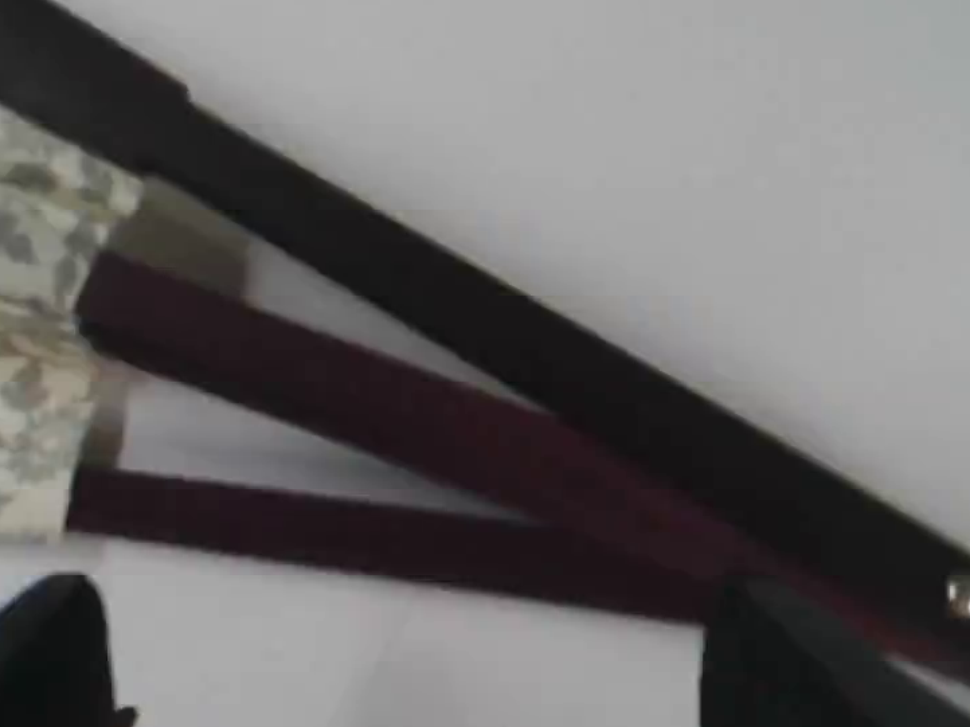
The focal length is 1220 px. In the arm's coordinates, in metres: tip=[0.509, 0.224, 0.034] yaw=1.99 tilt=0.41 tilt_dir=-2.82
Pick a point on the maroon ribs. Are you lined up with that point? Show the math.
Maroon ribs: pixel (392, 422)
Going straight down, the gripper lands at: (388, 597)
Offset right in the picture ≈ 0.000 m
Offset up in the picture ≈ 0.024 m
Picture right, in the arm's axes = (cos(yaw), sin(yaw)) = (cos(1.99), sin(1.99)) = (-0.407, 0.913)
Picture up, in the arm's axes = (-sin(yaw), cos(yaw)) = (-0.913, -0.407)
Move = offset right · picture right + offset up · picture up = 0.000 · (-0.407, 0.913) + 0.024 · (-0.913, -0.407) = (-0.022, -0.010) m
Target = tip + move = (0.509, 0.224) + (-0.022, -0.010) = (0.487, 0.214) m
Distance to move = √((-0.022)² + (-0.010)²) = 0.024 m
Lined up (within 0.02 m)? 0.024 ≥ 0.02, so no
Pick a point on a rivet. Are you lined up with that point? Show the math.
Rivet: pixel (965, 595)
Going straight down, the gripper lands at: (388, 597)
Offset right in the picture ≈ 0.069 m
Offset up in the picture ≈ 0.004 m
Picture right, in the arm's axes = (cos(yaw), sin(yaw)) = (cos(1.99), sin(1.99)) = (-0.407, 0.913)
Picture up, in the arm's axes = (-sin(yaw), cos(yaw)) = (-0.913, -0.407)
Move = offset right · picture right + offset up · picture up = 0.069 · (-0.407, 0.913) + 0.004 · (-0.913, -0.407) = (-0.032, 0.061) m
Target = tip + move = (0.509, 0.224) + (-0.032, 0.061) = (0.477, 0.285) m
Distance to move = √((-0.032)² + 0.061²) = 0.069 m
Lined up (within 0.02 m)? 0.069 ≥ 0.02, so no
